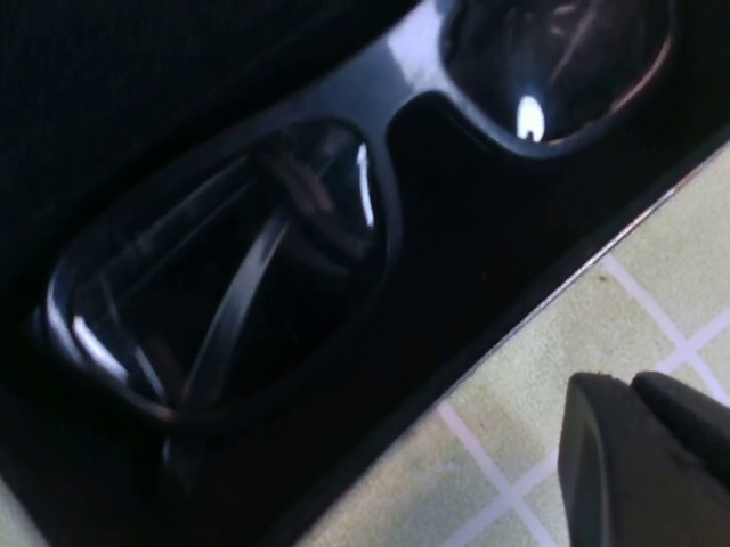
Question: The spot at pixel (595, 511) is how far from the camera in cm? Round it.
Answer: 7

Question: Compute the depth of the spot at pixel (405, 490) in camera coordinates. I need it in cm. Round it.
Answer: 14

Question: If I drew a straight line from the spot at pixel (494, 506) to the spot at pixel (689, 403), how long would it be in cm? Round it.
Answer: 5

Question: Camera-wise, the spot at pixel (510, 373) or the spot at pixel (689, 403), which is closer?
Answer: spot at pixel (689, 403)

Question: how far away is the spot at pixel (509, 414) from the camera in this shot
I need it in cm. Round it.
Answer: 14

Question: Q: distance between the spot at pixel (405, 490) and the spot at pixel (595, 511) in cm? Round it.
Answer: 7

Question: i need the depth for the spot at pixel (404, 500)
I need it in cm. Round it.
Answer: 14

